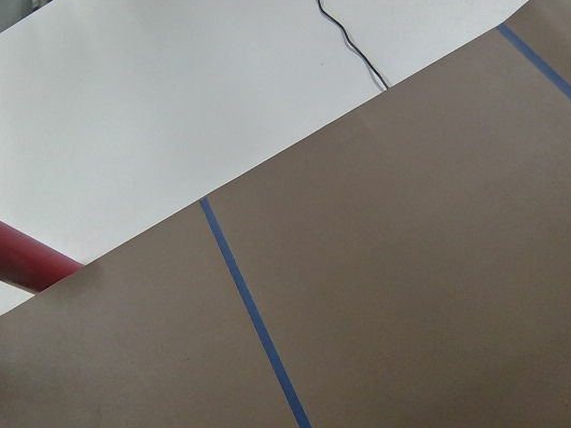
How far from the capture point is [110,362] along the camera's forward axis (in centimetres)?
53.8

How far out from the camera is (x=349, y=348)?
474 mm

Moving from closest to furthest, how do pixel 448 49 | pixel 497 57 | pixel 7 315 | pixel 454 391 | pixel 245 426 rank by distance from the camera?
pixel 454 391
pixel 245 426
pixel 497 57
pixel 7 315
pixel 448 49

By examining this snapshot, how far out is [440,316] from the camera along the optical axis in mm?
463

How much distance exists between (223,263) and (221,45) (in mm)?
453

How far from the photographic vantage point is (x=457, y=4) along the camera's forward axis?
0.750 metres

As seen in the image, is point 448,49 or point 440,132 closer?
point 440,132

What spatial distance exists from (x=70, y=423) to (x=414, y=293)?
0.380 m

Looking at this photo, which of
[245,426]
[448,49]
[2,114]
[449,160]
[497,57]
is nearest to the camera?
[245,426]

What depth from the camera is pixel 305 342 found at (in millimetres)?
489

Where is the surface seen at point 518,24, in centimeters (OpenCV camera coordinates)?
(26.7, -21.7, 57.8)

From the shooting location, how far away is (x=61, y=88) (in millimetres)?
925

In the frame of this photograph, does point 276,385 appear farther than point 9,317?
No

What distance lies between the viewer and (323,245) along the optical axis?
529 millimetres

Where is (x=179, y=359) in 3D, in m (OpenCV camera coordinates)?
(-0.110, 0.152, 0.518)

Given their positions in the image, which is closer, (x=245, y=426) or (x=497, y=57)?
(x=245, y=426)

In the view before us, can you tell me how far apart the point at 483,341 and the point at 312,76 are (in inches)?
18.79

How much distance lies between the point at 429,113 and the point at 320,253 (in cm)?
20.0

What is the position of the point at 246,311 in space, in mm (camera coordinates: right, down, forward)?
(-41, 101, 521)

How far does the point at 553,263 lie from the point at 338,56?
17.89 inches

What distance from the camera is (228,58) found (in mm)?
837

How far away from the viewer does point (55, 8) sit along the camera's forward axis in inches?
40.90

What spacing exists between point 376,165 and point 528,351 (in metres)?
0.240
